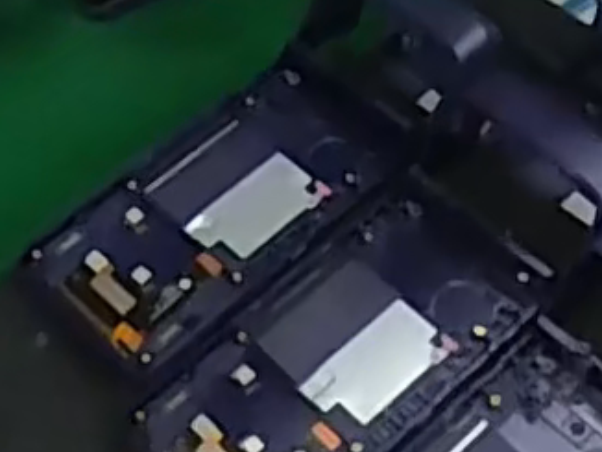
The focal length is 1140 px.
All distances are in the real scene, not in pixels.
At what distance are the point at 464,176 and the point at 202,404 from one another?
152mm

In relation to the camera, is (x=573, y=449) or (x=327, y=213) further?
(x=327, y=213)

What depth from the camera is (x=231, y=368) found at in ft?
1.475

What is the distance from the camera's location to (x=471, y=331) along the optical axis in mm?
457

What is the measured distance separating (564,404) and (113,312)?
178 millimetres

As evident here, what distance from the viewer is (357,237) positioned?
0.484 m

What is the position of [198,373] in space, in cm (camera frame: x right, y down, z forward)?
(-4.0, 5.7, 44.7)

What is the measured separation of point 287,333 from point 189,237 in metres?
0.059

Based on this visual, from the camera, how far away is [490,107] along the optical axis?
474 millimetres

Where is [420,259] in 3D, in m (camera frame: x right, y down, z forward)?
(0.049, 0.014, 0.478)

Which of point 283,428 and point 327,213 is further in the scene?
point 327,213

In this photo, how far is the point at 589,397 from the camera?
1.448ft

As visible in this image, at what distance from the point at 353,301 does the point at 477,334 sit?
0.051m

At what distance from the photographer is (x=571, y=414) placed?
439 mm

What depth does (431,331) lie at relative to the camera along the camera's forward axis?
0.458 m

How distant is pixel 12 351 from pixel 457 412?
0.175 m

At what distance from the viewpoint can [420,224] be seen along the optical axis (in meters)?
0.485

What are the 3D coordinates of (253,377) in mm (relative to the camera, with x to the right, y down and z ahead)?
(-19, 59, 449)

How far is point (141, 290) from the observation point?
46.1 cm

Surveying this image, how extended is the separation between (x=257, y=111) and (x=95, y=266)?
10.7 cm
